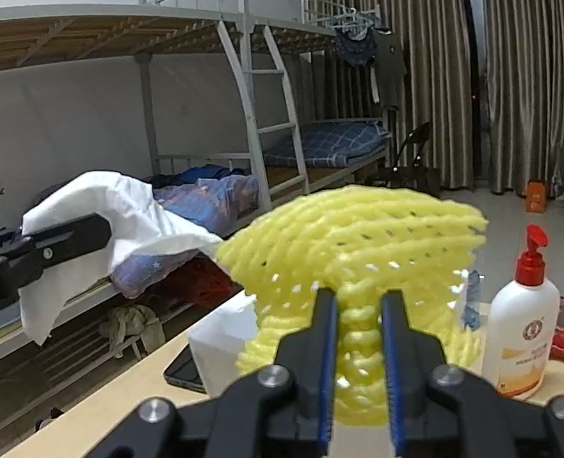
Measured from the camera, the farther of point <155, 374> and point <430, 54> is point <430, 54>.
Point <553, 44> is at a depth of 2.51 meters.
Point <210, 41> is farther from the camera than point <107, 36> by 0.74 meters.
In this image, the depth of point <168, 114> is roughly 2.72 meters.
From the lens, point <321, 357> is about 0.09 meters away.
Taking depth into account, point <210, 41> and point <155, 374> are 2.43 meters apart.
